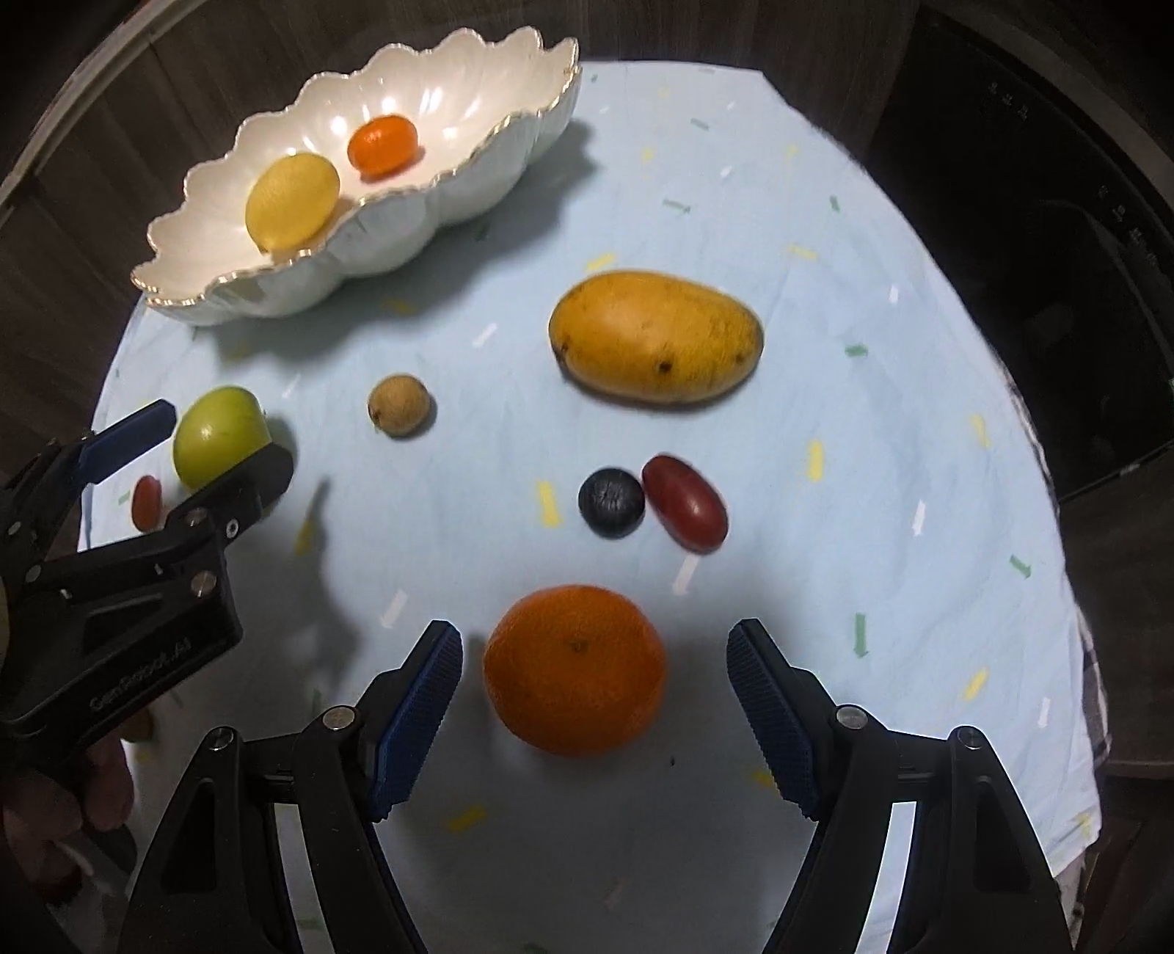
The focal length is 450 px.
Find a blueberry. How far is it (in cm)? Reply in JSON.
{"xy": [611, 503], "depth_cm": 13.8}
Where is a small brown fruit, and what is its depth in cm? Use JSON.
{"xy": [398, 404], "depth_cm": 14.5}
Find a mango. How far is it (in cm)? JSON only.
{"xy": [655, 336], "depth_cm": 13.2}
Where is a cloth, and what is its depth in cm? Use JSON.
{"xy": [844, 514], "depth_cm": 14.3}
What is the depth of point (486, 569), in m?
0.143
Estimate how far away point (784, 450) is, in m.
0.151
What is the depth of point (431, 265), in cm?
18.5
